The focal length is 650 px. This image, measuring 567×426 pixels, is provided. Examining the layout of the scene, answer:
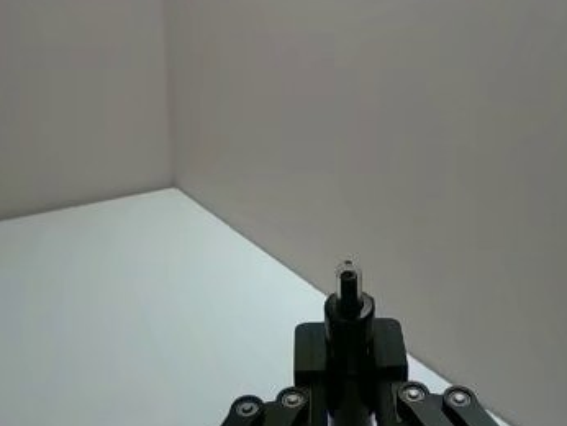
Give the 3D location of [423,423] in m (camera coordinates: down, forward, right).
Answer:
(0.043, 0.135, 0.029)

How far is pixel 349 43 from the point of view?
2.015 feet

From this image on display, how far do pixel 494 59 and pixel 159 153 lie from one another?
0.669 meters

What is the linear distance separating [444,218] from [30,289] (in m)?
0.494

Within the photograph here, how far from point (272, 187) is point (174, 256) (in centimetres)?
15.8

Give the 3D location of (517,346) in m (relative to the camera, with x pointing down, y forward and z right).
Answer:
(0.109, 0.526, 0.191)

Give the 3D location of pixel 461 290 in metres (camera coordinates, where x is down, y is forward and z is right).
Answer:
(0.068, 0.565, 0.156)

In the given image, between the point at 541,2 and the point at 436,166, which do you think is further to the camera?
the point at 436,166

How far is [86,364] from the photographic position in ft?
2.127

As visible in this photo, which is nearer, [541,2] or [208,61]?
[541,2]

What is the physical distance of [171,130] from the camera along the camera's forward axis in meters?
1.035

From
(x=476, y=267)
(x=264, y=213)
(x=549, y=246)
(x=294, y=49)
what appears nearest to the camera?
(x=549, y=246)

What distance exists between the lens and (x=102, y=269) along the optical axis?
81.9cm

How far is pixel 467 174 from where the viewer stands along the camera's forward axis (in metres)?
0.526

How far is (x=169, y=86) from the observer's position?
3.296ft

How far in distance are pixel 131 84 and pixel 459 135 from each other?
60.4 centimetres

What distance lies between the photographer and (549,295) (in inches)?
19.05

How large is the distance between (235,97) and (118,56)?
23.1 centimetres

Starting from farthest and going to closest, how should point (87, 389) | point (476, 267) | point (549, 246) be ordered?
point (87, 389) > point (476, 267) > point (549, 246)

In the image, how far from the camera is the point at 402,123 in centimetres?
57.8

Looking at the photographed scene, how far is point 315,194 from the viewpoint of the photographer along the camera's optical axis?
0.726 meters

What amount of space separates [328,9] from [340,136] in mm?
130

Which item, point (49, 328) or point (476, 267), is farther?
point (49, 328)
